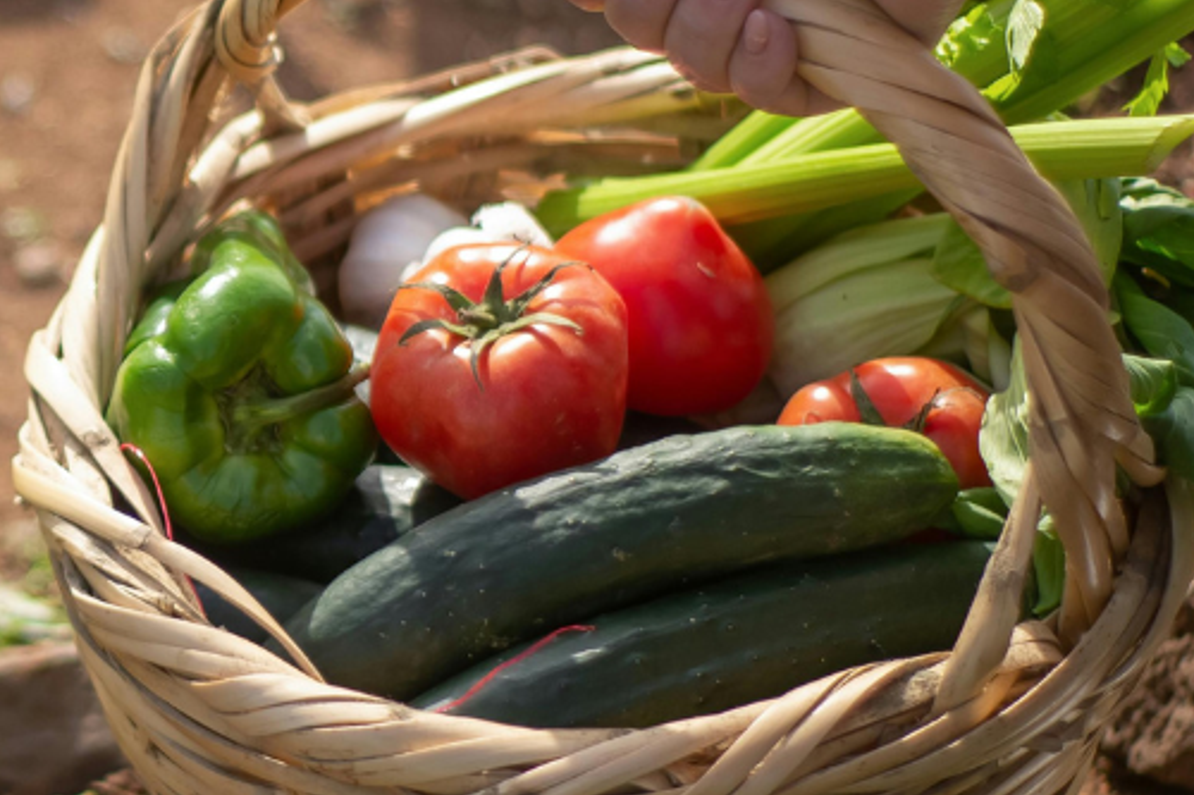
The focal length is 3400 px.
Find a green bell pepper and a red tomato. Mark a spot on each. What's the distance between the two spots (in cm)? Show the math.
Green bell pepper: pixel (242, 392), depth ≈ 107.2 cm
Red tomato: pixel (500, 366), depth ≈ 102.8 cm
Difference in the image plane ≈ 8.3 cm
Depth difference = 107.2 − 102.8 = 4.4 cm
Total distance = √(difference in the image plane² + depth difference²) = √(8.3² + 4.4²) = 9.4 cm
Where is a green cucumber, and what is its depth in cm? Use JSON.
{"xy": [617, 543], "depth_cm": 99.5}
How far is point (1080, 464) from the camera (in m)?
0.920
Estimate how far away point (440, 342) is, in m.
1.041
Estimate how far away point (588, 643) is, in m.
0.984
